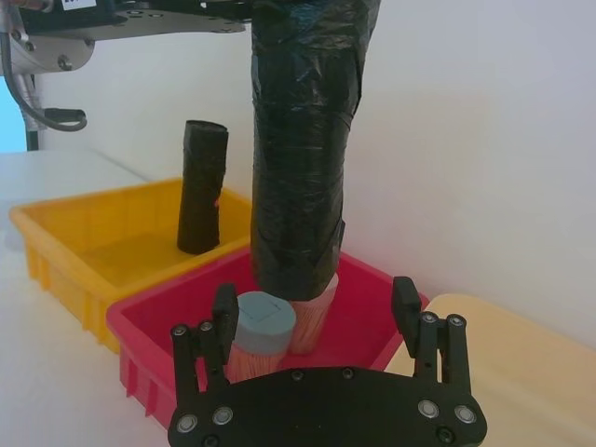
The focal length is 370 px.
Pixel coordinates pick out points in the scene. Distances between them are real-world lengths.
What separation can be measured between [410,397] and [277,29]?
5.42 inches

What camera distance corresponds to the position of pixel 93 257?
416 mm

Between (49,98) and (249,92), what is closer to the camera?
(249,92)

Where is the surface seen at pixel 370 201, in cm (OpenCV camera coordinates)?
(8.4, -2.6, 43.7)

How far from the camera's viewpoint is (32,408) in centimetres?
25.7

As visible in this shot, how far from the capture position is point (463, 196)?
37.6cm

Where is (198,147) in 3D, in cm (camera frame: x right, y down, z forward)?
(-11.1, -8.3, 40.1)

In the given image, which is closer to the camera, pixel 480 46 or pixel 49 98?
pixel 480 46

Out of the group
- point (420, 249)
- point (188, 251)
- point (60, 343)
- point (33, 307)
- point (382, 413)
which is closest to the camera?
point (382, 413)

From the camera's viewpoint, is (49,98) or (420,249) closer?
(420,249)

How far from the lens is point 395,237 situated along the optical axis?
1.414ft

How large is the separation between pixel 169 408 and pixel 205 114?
1.361 feet

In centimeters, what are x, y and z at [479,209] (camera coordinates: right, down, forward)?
(18.2, -1.5, 37.0)

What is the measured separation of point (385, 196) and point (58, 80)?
0.710 meters

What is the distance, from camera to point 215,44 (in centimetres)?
49.9

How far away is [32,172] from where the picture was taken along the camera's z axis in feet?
1.909

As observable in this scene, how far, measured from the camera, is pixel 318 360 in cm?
35.4

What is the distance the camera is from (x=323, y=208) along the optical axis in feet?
0.544

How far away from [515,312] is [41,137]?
0.968 meters

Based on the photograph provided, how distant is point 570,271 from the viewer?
33.8 centimetres

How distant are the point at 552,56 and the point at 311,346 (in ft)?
1.082

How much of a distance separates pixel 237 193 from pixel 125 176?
9.47 inches

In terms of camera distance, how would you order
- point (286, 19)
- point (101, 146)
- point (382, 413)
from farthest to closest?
point (101, 146)
point (286, 19)
point (382, 413)
